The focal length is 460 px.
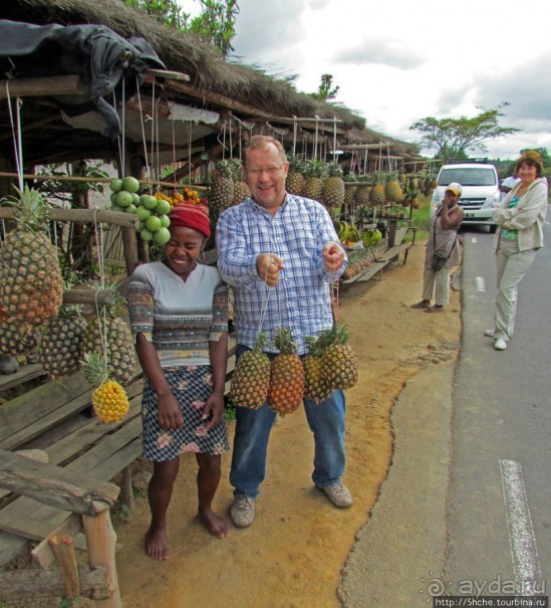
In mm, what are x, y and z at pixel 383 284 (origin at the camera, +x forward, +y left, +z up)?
(10148, -2379, 418)

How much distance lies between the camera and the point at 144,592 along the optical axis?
247cm

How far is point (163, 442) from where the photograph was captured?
8.04 ft

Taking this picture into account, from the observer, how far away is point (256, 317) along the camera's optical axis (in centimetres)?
264

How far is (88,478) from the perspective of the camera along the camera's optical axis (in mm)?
1947

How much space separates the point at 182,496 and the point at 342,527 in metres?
1.13

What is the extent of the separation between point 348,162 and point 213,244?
730 centimetres

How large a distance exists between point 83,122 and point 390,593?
4.40m

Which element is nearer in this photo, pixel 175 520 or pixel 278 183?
pixel 278 183

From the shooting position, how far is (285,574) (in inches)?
102

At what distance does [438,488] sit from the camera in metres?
3.29

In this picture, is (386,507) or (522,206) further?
(522,206)

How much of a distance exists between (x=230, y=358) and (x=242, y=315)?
199 cm

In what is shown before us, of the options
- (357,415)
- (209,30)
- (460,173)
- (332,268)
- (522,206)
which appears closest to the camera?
(332,268)

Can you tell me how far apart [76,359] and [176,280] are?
626mm

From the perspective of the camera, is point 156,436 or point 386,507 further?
point 386,507

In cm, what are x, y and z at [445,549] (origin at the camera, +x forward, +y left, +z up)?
(275, -101, -146)

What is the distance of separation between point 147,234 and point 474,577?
2598 millimetres

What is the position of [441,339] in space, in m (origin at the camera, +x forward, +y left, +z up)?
(6.52, -2.33, -0.49)

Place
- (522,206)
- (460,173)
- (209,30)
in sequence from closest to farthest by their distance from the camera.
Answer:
(522,206) < (209,30) < (460,173)

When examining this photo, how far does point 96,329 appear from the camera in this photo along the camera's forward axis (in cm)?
219

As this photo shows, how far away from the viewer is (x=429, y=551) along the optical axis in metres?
2.73

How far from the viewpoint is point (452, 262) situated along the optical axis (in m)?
7.54
